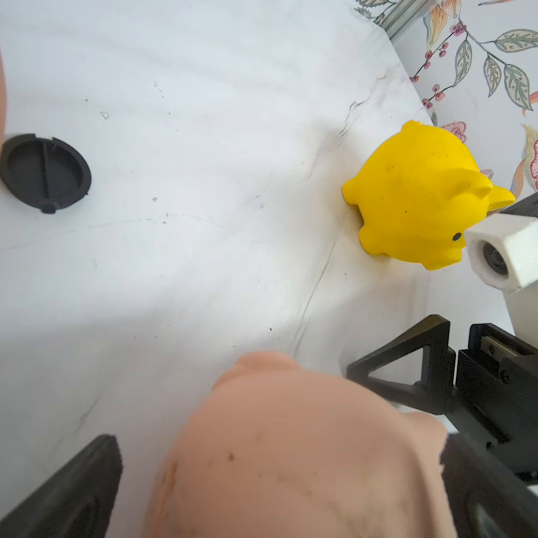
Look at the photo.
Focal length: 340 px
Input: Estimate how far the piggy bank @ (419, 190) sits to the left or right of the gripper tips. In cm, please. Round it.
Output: right: 11 cm
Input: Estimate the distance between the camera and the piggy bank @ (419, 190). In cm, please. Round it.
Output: 26 cm
